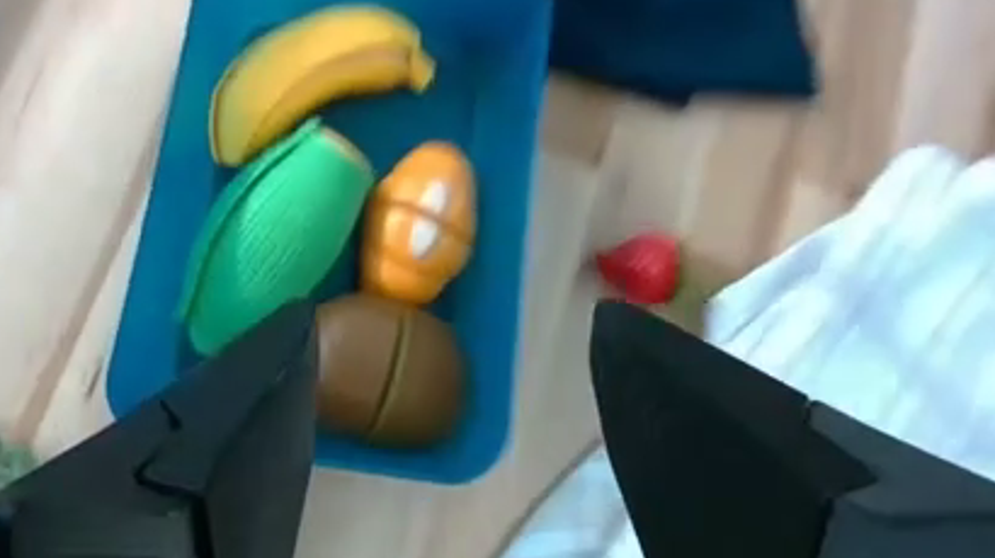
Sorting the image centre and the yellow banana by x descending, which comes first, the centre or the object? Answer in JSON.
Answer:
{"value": "the centre"}
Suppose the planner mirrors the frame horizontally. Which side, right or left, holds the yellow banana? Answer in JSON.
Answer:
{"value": "right"}
